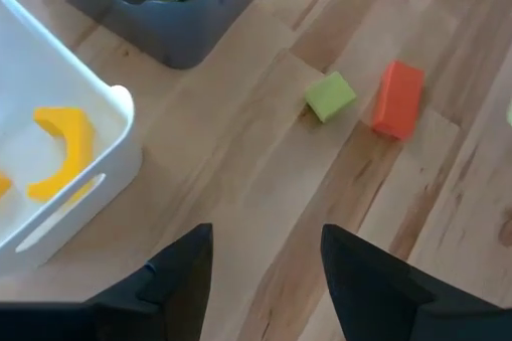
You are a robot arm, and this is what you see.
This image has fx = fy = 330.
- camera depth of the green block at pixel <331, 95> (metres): 0.260
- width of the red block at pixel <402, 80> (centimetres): 3.3
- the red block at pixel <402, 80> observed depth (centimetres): 27.3
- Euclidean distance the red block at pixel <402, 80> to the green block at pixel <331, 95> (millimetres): 67
